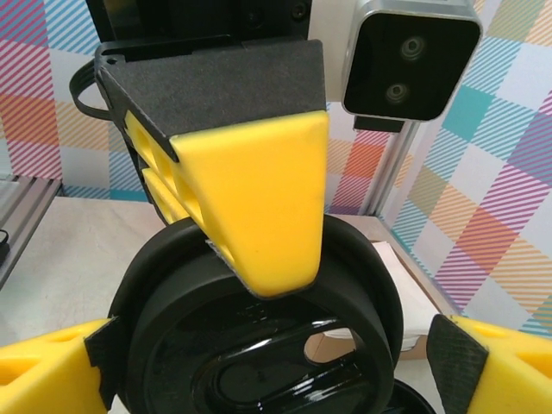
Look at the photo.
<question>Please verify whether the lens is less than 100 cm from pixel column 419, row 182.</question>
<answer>Yes.</answer>
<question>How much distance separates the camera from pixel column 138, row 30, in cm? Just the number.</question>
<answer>9.8</answer>
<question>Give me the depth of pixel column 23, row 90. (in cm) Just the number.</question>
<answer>57.6</answer>
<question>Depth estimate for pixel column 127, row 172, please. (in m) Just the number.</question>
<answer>0.703</answer>
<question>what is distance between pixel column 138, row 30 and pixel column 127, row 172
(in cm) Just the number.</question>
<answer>66.0</answer>
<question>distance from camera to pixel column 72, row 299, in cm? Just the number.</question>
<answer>44.8</answer>
